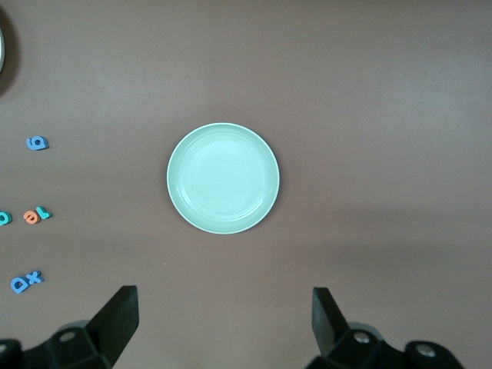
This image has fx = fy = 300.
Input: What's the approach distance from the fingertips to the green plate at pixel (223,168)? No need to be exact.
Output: 0.38m
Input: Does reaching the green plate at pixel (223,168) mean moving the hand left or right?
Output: left
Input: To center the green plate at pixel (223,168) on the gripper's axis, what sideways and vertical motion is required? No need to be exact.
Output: 0.03m left, 0.05m up
